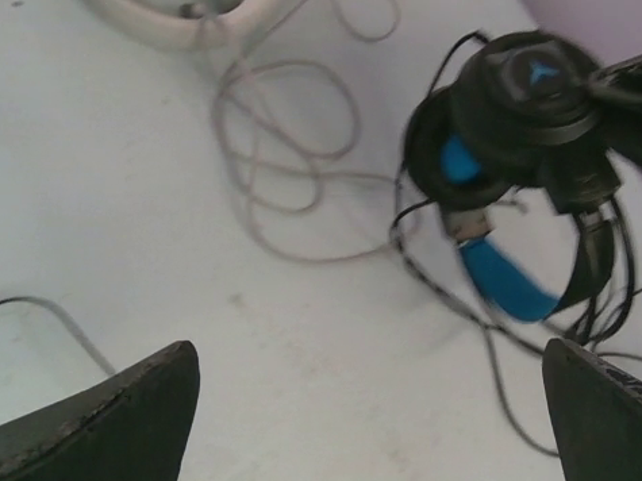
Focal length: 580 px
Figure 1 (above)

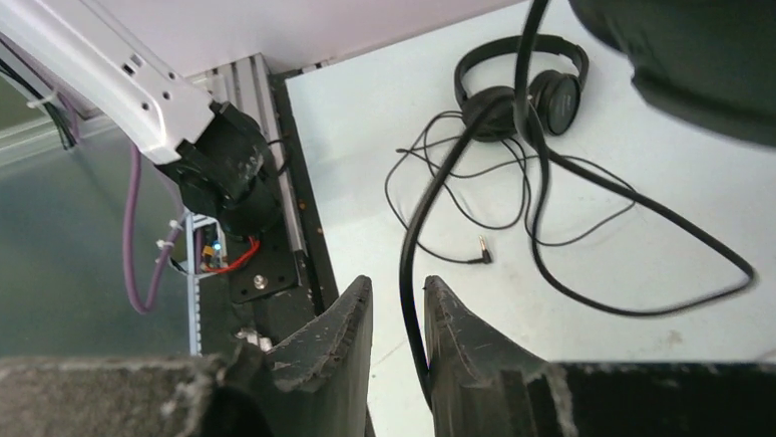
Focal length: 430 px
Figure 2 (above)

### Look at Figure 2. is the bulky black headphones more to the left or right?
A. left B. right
B. right

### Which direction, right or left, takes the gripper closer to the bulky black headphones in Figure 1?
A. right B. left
A. right

